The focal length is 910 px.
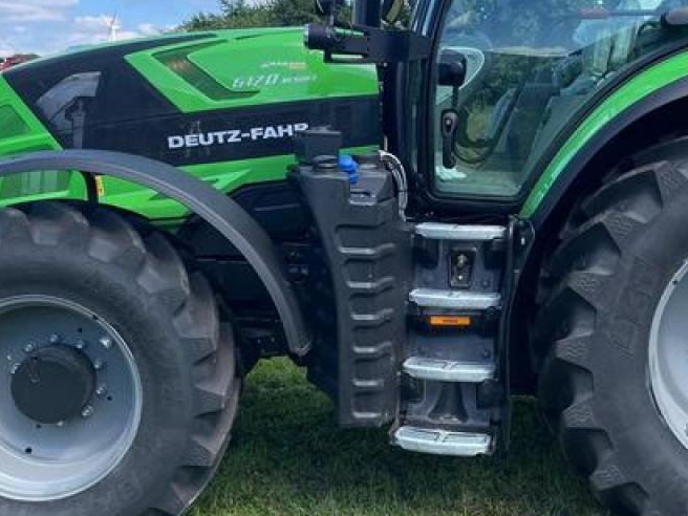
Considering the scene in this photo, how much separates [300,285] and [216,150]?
0.64 m

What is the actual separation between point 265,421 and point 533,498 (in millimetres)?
1363

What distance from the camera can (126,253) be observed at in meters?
3.01

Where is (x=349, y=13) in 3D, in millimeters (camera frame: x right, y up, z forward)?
(22, 909, 3337)

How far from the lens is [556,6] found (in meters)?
3.23

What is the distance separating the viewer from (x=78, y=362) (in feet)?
10.3

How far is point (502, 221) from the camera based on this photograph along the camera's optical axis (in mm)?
3280

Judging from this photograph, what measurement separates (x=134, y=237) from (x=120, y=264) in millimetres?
108

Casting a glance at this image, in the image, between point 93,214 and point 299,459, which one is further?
point 299,459

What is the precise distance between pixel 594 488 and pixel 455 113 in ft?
4.59

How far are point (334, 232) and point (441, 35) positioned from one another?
85 centimetres

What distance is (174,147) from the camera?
3.60m

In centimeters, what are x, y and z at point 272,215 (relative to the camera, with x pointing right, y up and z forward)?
(-28, 17, 358)

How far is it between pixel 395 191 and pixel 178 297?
2.73 feet

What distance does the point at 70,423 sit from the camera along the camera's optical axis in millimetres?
3276

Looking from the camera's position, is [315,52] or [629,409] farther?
[315,52]

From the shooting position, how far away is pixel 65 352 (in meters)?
3.14

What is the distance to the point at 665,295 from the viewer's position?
2892 mm

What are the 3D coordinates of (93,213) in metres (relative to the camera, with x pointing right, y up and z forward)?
(-0.84, 0.15, 3.14)

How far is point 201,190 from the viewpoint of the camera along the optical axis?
3.16 metres

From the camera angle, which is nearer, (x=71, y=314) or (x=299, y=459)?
(x=71, y=314)
